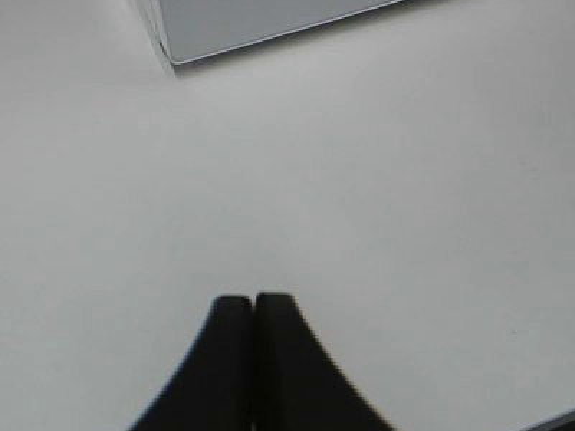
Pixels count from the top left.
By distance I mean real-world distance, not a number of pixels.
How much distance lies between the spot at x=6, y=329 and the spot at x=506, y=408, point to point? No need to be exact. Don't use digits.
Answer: Two hundred seventy-four millimetres.
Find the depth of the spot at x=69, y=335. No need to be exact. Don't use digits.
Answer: Four hundred four millimetres.
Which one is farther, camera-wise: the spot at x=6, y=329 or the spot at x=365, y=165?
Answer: The spot at x=365, y=165.
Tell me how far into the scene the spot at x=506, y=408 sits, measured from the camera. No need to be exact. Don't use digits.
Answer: Three hundred seventy-one millimetres.
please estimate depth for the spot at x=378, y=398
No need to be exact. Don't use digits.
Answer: Three hundred seventy-six millimetres.
